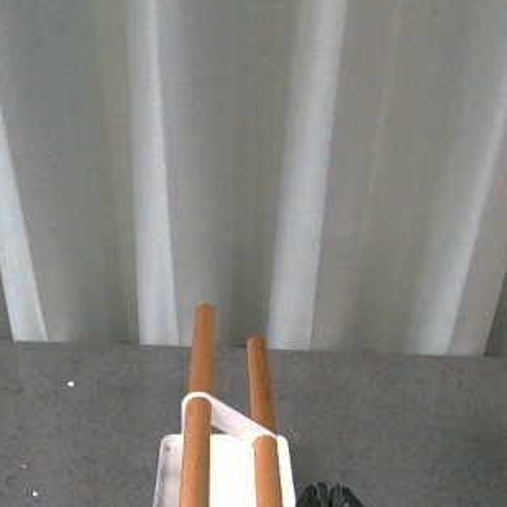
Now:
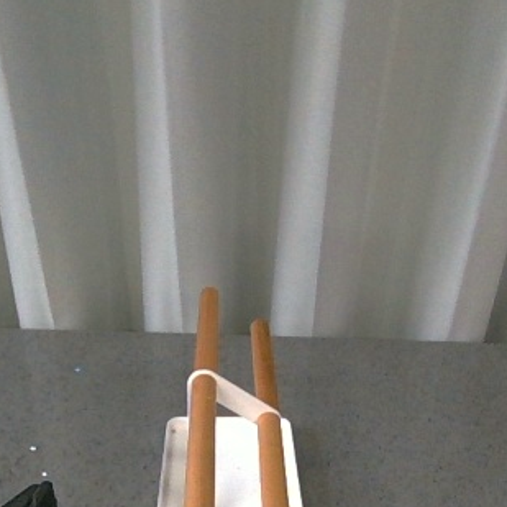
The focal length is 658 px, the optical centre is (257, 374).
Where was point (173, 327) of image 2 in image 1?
[168, 339]
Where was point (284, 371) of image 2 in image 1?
[281, 386]
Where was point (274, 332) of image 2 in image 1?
[271, 345]
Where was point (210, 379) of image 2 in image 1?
[205, 402]
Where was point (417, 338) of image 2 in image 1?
[416, 352]
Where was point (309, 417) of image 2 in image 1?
[306, 434]
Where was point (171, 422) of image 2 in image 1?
[165, 439]
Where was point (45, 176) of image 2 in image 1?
[38, 186]
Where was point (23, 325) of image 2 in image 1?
[16, 337]
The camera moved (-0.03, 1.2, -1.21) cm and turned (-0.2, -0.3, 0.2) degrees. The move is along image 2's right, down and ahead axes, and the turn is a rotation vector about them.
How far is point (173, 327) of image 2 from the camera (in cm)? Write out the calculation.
Same point in image 1: (168, 339)
Lens distortion: small
Corrected for the turn = (168, 339) rotated by (0.2, 0.3, -0.2) degrees = (171, 337)
Parallax in y = 337 − 327 = 10 px
Pixels from centre = 337 − 374 = -37 px
Depth = (focal length × move down − pixels from centre × move ahead) / parallax = (658 × 1.2 − (-37) × (-1.21)) / 10 = (789.6 − 44.77) / 10 = 744.83 / 10 = 74.5 cm
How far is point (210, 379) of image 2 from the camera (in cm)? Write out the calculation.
Same point in image 1: (205, 402)
Lens distortion: small
Corrected for the turn = (205, 402) rotated by (0.2, 0.3, -0.2) degrees = (209, 400)
Parallax in y = 400 − 379 = 21 px
Pixels from centre = 400 − 374 = 26 px
Depth = (focal length × move down − pixels from centre × move ahead) / parallax = (658 × 1.2 − 26 × (-1.21)) / 21 = (789.6 − (-31.46)) / 21 = 821.06 / 21 = 39.1 cm
